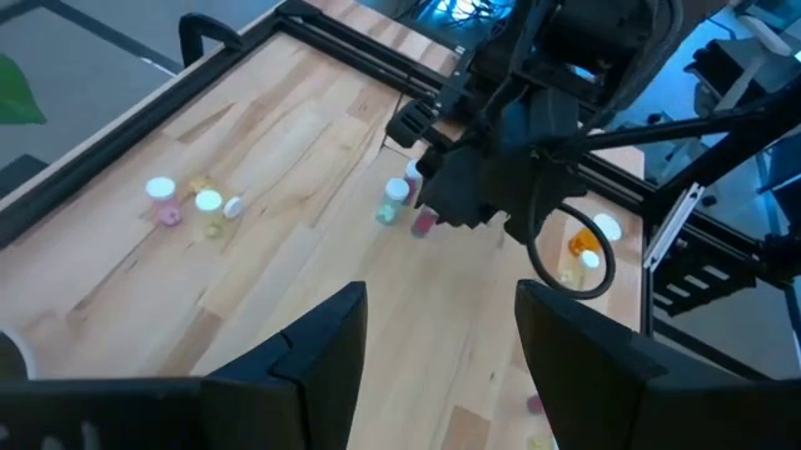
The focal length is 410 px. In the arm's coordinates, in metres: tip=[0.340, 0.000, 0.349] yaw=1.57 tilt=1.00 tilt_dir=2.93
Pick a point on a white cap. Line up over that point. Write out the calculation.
White cap: at (396, 189)
Going straight down, the gripper lands: below the picture
Offset right in the picture ~ 0.056 m
Offset up in the picture ~ 0.249 m
Picture right, in the arm's axes = (cos(yaw), sin(yaw)) = (cos(1.57), sin(1.57)) = (0.001, 1.000)
Picture up, in the arm's axes = (-sin(yaw), cos(yaw)) = (-1.000, 0.001)
Move = offset right * picture right + offset up * picture up = 0.056 * (0.001, 1.000) + 0.249 * (-1.000, 0.001) = (-0.249, 0.056) m
New position = tip + move = (0.340, 0.000) + (-0.249, 0.056) = (0.091, 0.056) m
Length of the move = sqrt((-0.249)**2 + 0.056**2) = 0.255 m
Lined up before moving (within 0.02 m)? 0.255 >= 0.02, so no
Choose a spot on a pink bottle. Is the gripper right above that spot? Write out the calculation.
Pink bottle: at (159, 188)
Going straight down, the gripper lands: below the picture
Offset right in the picture ~ -0.187 m
Offset up in the picture ~ 0.231 m
Picture right, in the arm's axes = (cos(yaw), sin(yaw)) = (cos(1.57), sin(1.57)) = (0.001, 1.000)
Picture up, in the arm's axes = (-sin(yaw), cos(yaw)) = (-1.000, 0.001)
Move = offset right * picture right + offset up * picture up = -0.187 * (0.001, 1.000) + 0.231 * (-1.000, 0.001) = (-0.231, -0.187) m
New position = tip + move = (0.340, 0.000) + (-0.231, -0.187) = (0.109, -0.187) m
Length of the move = sqrt((-0.231)**2 + (-0.187)**2) = 0.297 m
Lined up (within 0.02 m)? 0.297 >= 0.02, so no
